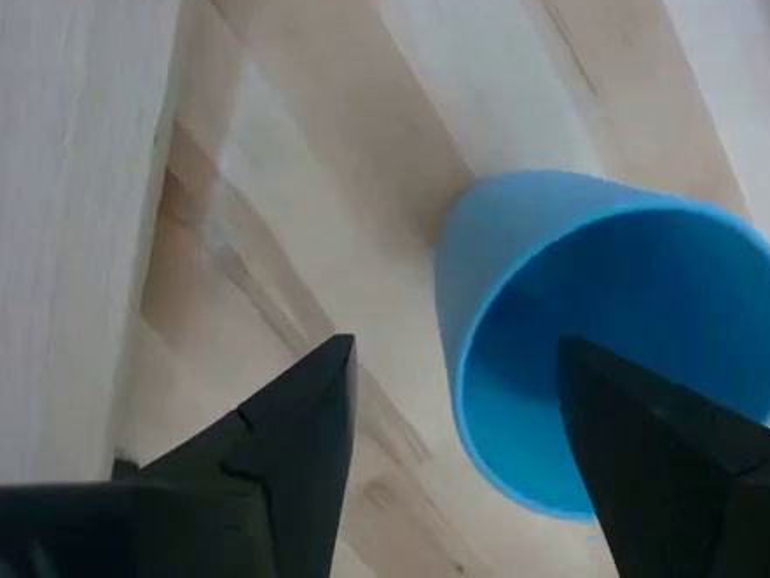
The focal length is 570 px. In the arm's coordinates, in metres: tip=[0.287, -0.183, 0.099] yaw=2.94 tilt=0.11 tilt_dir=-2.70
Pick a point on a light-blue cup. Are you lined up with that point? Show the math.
Light-blue cup: pixel (606, 262)
Going straight down, the gripper lands at: (463, 337)
Offset right in the picture ≈ 0.064 m
Offset up in the picture ≈ -0.008 m, ignoring height (the point only appears above the landing spot because of the viewpoint)
Picture right, in the arm's axes = (cos(yaw), sin(yaw)) = (cos(2.94), sin(2.94)) = (-0.980, 0.200)
Picture up, in the arm's axes = (-sin(yaw), cos(yaw)) = (-0.200, -0.980)
Move = offset right × picture right + offset up × picture up = 0.064 × (-0.980, 0.200) + (-0.008) × (-0.200, -0.980) = (-0.061, 0.021) m
New position = tip + move = (0.287, -0.183) + (-0.061, 0.021) = (0.226, -0.162) m
Distance to move = √((-0.061)² + 0.021²) = 0.065 m
Lined up (within 0.02 m)? 0.065 ≥ 0.02, so no
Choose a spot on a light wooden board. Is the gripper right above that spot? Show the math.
Light wooden board: pixel (18, 39)
Going straight down, the gripper lands at: (463, 337)
Offset right in the picture ≈ -0.105 m
Offset up in the picture ≈ 0.062 m
Picture right, in the arm's axes = (cos(yaw), sin(yaw)) = (cos(2.94), sin(2.94)) = (-0.980, 0.200)
Picture up, in the arm's axes = (-sin(yaw), cos(yaw)) = (-0.200, -0.980)
Move = offset right × picture right + offset up × picture up = -0.105 × (-0.980, 0.200) + 0.062 × (-0.200, -0.980) = (0.090, -0.082) m
New position = tip + move = (0.287, -0.183) + (0.090, -0.082) = (0.377, -0.265) m
Distance to move = √(0.090² + (-0.082)²) = 0.122 m
Lined up (within 0.02 m)? 0.122 ≥ 0.02, so no
